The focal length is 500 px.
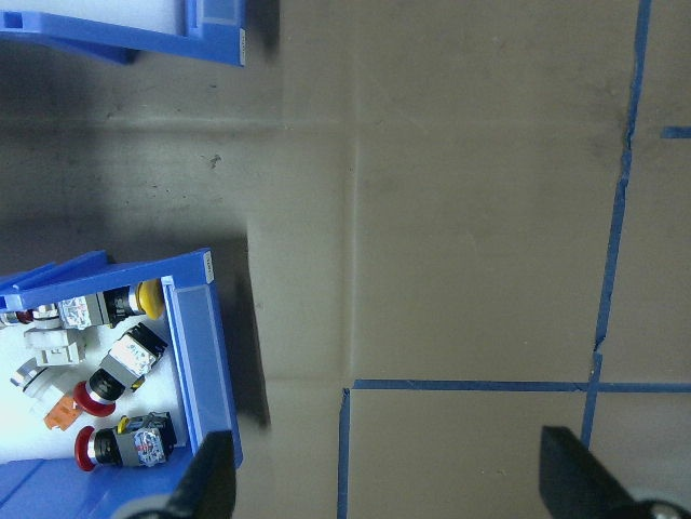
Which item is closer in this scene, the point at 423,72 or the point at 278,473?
the point at 423,72

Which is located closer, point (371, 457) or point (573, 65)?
point (573, 65)

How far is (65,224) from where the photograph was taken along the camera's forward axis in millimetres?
435

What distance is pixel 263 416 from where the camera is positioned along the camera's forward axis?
1.577 feet

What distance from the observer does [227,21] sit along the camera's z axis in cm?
36.6

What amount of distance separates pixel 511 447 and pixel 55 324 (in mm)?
433

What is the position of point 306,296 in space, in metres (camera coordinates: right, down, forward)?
(-0.040, 0.034, 0.452)

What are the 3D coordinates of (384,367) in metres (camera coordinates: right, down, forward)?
(0.033, 0.102, 0.469)

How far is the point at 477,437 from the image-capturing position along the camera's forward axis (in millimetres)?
487

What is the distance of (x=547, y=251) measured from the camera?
1.453 ft

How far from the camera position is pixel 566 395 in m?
0.48

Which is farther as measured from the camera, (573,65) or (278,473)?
(278,473)

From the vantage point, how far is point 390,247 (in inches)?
17.39

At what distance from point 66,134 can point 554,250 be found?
431mm

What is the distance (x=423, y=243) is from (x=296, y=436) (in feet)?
0.74

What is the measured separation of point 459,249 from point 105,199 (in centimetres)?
31.1

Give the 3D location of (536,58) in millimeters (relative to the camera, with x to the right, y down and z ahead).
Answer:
(151, -162, 405)

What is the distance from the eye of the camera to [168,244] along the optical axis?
1.442 feet

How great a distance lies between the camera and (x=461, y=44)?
1.319ft

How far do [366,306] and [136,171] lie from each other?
9.11 inches

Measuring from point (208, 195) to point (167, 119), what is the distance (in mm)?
70
